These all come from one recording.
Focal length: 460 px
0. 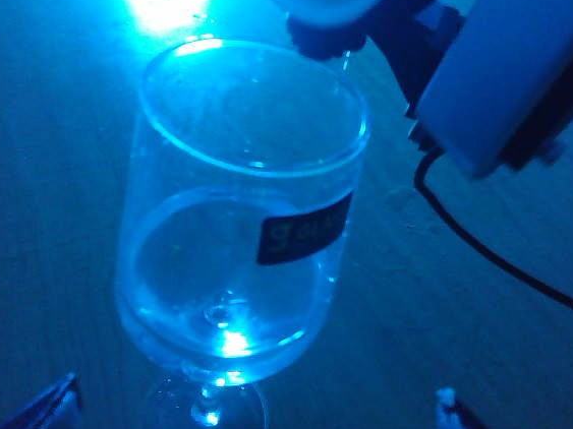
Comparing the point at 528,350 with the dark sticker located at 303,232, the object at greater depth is the point at 528,350.
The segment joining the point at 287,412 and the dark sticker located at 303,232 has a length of 208mm.
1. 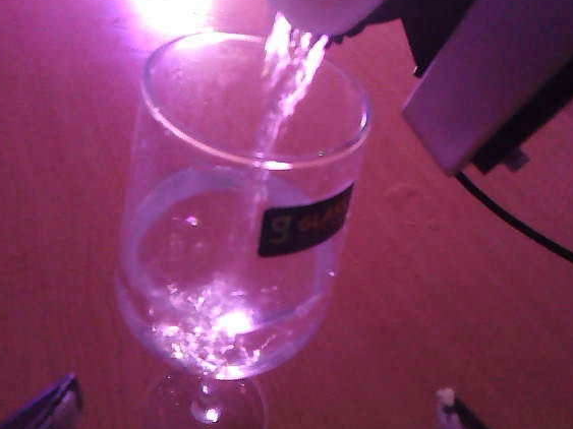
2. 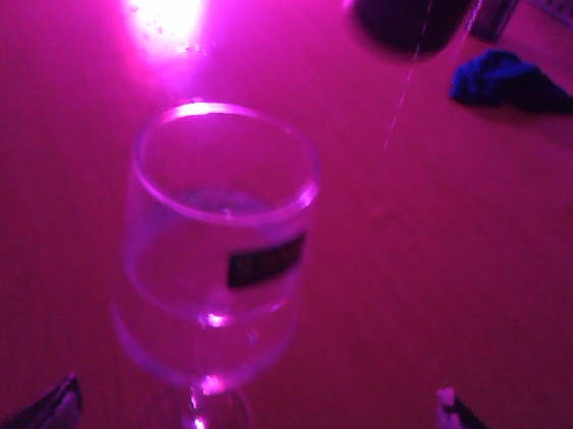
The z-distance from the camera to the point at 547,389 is 352mm.
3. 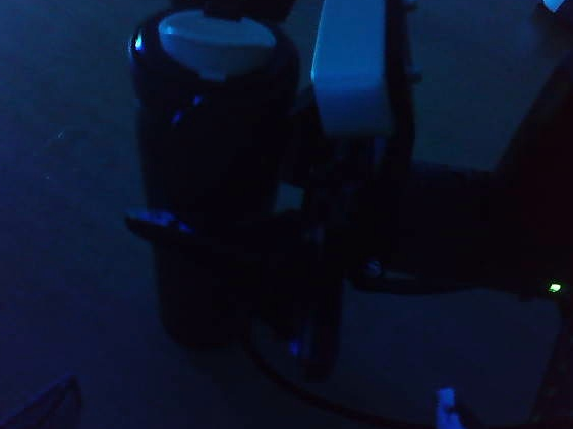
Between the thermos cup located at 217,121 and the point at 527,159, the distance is 114mm.
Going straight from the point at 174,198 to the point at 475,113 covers 427mm.
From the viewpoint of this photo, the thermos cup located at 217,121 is 167mm away.
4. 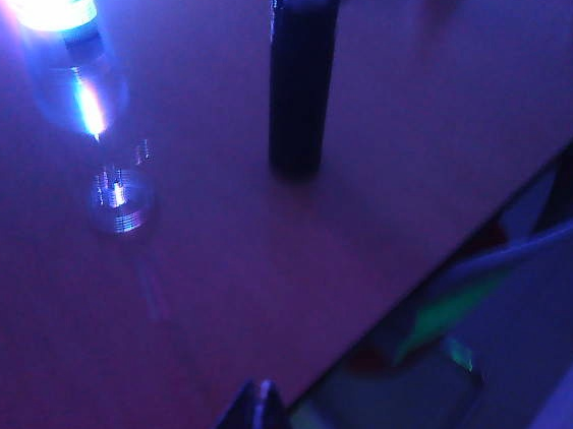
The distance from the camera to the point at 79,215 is 513mm.
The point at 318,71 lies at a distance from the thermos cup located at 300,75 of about 17mm.
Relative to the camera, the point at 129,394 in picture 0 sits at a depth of 275mm.
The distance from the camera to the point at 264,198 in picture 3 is 202mm.
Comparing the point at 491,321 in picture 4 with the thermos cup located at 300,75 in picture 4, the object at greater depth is the point at 491,321 in picture 4.
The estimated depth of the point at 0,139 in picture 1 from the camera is 398mm.
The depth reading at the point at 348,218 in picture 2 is 453mm.
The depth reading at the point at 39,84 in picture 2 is 523mm.
